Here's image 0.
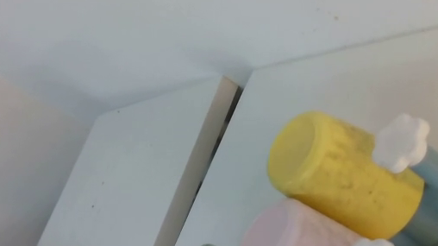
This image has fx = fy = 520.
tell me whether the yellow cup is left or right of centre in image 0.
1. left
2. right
2
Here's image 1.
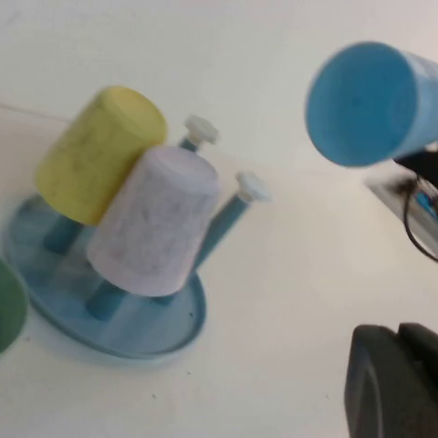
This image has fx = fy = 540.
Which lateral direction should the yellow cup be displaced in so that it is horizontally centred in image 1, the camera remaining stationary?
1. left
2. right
2
